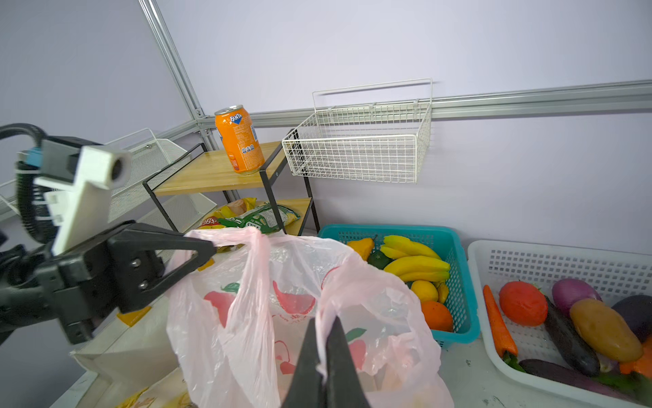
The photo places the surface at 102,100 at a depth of 591 millimetres.
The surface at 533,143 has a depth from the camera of 423 millimetres.
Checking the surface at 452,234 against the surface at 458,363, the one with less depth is the surface at 458,363.
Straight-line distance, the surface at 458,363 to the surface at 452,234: 245 millimetres.
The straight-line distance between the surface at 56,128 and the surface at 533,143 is 1010 millimetres.
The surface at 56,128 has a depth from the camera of 526 millimetres.
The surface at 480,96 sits 411 millimetres from the camera.
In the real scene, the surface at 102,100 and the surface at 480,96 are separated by 874 millimetres, point to point.
